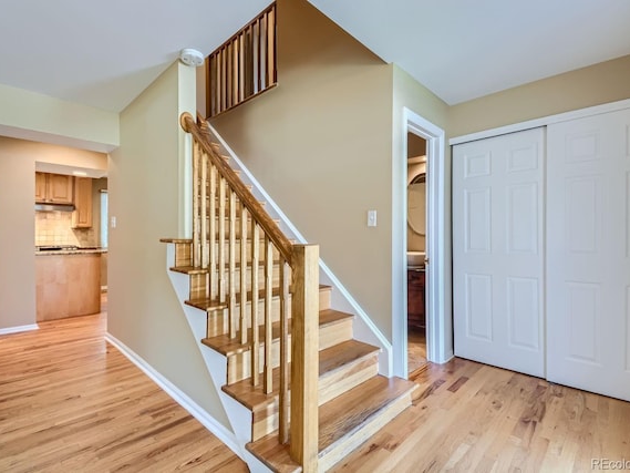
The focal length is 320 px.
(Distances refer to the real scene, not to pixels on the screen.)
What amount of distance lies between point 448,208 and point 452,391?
4.85ft

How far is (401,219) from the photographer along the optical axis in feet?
7.42

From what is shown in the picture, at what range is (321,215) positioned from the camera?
8.64ft

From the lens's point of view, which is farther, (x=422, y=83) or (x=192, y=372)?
(x=422, y=83)

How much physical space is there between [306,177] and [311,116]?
0.51 metres

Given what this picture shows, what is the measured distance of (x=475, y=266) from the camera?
111 inches

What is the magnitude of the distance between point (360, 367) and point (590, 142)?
87.4 inches

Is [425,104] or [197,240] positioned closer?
[197,240]

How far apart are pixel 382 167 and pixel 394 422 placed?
5.24 feet

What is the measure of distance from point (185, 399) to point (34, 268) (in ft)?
10.4

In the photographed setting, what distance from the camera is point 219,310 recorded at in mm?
1889

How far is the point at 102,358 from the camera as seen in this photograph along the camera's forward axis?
9.40ft

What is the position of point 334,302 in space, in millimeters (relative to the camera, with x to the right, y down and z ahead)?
(154, 519, 2528)

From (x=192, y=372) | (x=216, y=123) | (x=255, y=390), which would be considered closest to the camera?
(x=255, y=390)

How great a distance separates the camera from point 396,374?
2.26 meters

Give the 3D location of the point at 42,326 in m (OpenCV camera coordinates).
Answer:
(-3.35, 1.10, 3.89)

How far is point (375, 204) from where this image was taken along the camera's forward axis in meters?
2.28

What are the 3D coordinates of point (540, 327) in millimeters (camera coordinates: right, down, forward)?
(1721, 692, 2505)

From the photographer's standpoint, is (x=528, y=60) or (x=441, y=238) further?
(x=441, y=238)

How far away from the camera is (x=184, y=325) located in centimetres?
206

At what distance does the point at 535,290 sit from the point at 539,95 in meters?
1.49

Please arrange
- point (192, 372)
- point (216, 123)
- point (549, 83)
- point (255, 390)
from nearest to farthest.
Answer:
1. point (255, 390)
2. point (192, 372)
3. point (549, 83)
4. point (216, 123)

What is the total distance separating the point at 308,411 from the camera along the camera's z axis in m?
1.37
